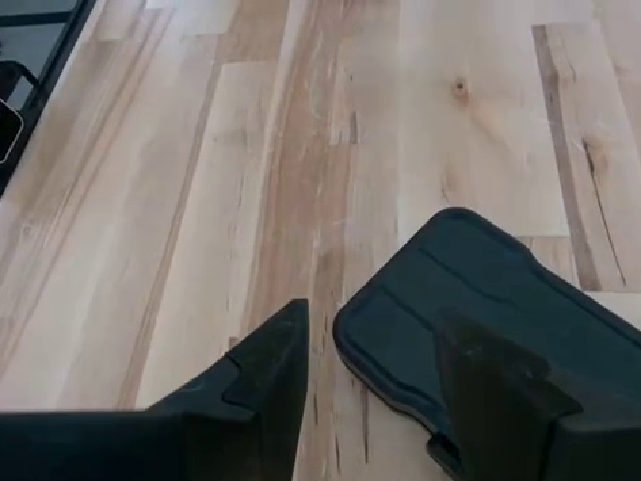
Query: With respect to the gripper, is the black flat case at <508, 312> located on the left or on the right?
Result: Right
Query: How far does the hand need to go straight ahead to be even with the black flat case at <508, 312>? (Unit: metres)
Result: 0.068 metres
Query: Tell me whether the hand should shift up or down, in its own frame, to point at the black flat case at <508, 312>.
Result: Down
